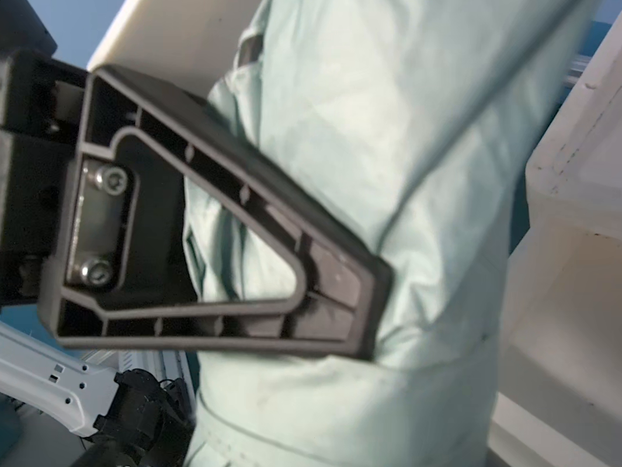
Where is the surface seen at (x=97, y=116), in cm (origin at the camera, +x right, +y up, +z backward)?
(-4.4, 2.2, -7.7)

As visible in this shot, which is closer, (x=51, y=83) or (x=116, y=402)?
(x=51, y=83)

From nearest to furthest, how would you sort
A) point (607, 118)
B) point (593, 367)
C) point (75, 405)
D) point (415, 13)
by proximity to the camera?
point (415, 13) < point (593, 367) < point (607, 118) < point (75, 405)

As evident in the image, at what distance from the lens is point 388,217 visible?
5.1 cm

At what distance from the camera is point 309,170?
2.29 inches

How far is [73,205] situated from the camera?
77mm

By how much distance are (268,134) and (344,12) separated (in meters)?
0.019

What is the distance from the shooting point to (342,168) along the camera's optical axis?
54 millimetres

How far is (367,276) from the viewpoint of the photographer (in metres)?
0.051

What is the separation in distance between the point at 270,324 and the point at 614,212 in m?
0.258

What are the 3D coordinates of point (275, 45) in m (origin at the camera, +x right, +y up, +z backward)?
(-0.005, 0.026, -0.059)

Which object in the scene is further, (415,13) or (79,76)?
(79,76)

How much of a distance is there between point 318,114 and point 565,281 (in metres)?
0.318

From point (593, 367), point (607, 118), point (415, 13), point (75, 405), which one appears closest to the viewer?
point (415, 13)

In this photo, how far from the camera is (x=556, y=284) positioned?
1.017 ft

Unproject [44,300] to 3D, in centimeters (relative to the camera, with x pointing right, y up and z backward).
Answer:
(-6.4, -1.5, -8.7)

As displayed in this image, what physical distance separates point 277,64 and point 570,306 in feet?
1.020

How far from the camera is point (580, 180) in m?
0.268

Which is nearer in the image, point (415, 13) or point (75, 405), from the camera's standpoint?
point (415, 13)

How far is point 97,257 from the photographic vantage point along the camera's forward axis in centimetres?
8.2

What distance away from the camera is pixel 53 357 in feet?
1.366

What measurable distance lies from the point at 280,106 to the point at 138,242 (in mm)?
47
